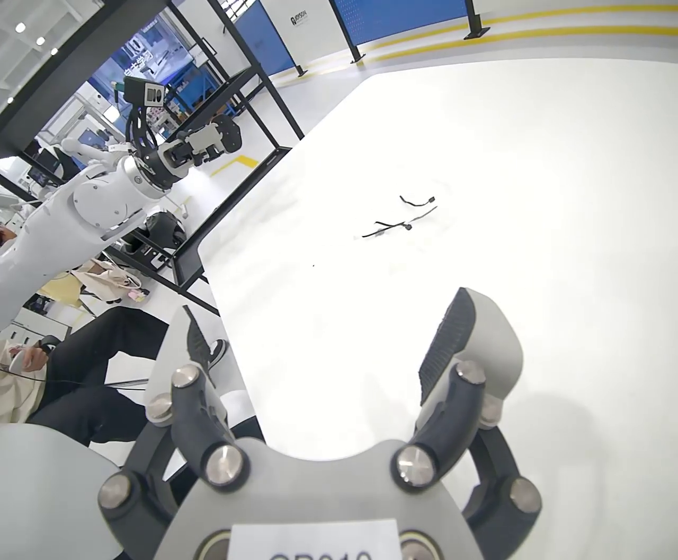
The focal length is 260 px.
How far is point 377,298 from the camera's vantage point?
0.266 metres

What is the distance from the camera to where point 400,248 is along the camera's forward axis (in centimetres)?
28.4

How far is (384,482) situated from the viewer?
0.173ft

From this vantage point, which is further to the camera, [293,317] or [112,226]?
[112,226]

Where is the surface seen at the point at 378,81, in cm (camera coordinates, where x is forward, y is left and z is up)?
(57.6, -11.5, 47.7)

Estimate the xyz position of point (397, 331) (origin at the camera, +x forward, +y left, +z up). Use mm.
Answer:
(235, -61, -48)

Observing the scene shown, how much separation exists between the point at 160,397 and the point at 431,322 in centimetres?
20.3

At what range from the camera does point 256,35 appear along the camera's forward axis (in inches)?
149.19

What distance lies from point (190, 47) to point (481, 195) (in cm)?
544.3

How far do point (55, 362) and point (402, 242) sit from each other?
121.5 centimetres

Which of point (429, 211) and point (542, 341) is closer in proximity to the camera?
point (542, 341)

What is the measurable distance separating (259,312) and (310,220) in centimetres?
16.5

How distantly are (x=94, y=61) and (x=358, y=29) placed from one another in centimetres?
304.0

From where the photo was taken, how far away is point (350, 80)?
2.648 m

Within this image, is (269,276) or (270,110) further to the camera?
(270,110)

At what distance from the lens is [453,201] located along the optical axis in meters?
0.278

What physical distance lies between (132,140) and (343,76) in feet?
10.929

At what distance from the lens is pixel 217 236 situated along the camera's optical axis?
1.870 feet

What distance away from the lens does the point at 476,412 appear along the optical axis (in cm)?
6.6

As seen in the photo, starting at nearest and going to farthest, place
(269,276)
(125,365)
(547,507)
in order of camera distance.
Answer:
(547,507) < (269,276) < (125,365)

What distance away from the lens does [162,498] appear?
0.063 m

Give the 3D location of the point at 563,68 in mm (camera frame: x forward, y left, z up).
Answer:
(285, -307, 280)

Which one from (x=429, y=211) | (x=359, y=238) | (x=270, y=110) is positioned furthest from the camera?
(x=270, y=110)
